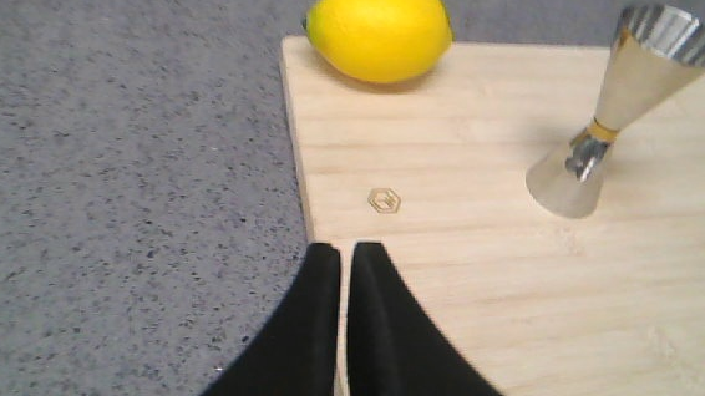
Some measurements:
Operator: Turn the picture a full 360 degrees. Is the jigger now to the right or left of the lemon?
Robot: right
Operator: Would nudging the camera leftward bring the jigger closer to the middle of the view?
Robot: no
